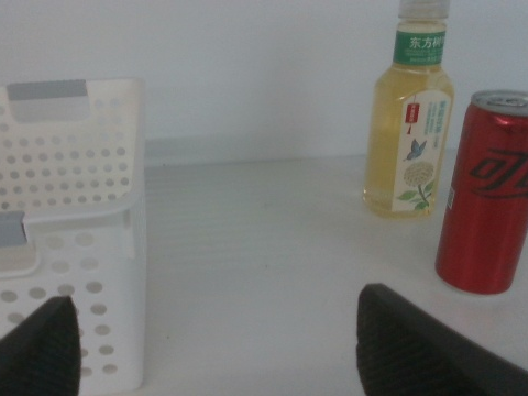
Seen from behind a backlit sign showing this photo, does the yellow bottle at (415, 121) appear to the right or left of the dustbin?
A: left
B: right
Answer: A
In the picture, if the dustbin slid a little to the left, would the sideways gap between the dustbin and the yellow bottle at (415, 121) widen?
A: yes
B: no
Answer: A
